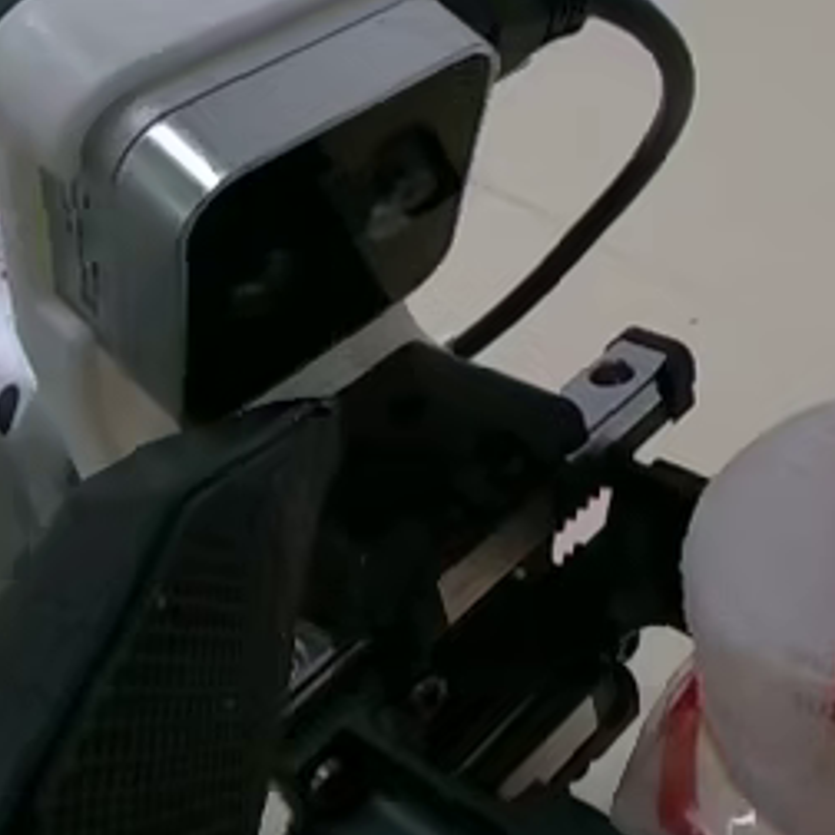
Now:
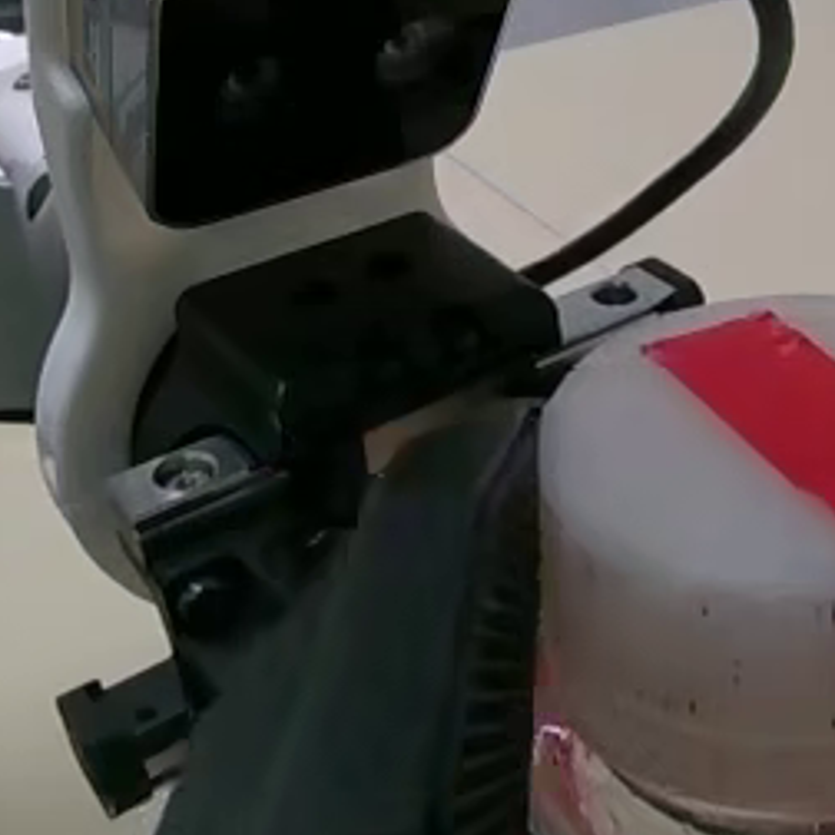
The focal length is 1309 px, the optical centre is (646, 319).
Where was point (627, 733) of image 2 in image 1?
on the gripper
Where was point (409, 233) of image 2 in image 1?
moved
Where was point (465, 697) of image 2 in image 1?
on the gripper
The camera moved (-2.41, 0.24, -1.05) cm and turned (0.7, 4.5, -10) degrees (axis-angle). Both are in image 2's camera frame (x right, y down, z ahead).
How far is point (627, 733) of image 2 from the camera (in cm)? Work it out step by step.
Same point in image 1: it moves with the camera, so can't triangulate
Depth ≈ 9.1 cm
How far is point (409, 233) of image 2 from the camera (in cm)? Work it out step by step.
Same point in image 1: it moved, so can't triangulate
Depth ≈ 18.0 cm
